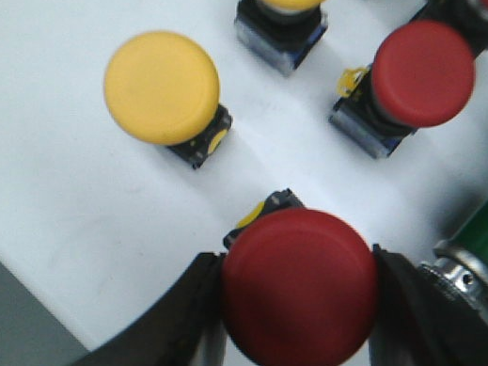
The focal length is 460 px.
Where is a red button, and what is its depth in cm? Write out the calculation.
Location: (300, 292)
Endpoints: (223, 292), (377, 292)
Size in pixels = 377 - 223 = 154 px
Physical size ~ 3.7 cm
Depth = focal length * physical size / size in pixels = 460 * 3.7 / 154 = 11.1 cm
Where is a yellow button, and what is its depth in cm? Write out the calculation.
Location: (162, 83)
Endpoints: (104, 87), (218, 87)
Size in pixels = 218 - 104 = 114 px
Physical size ~ 3.8 cm
Depth = focal length * physical size / size in pixels = 460 * 3.8 / 114 = 15.3 cm
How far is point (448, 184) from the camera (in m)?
0.244
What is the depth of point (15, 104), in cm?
22.3
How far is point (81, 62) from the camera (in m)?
0.228
